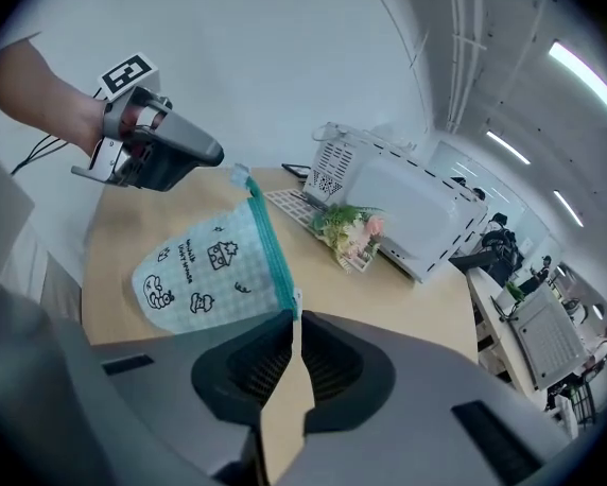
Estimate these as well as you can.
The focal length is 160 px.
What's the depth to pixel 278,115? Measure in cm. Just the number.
67.4
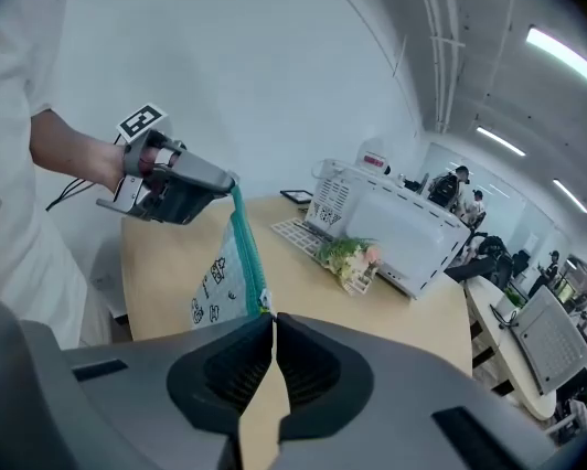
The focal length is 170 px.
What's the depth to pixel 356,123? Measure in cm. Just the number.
127.6
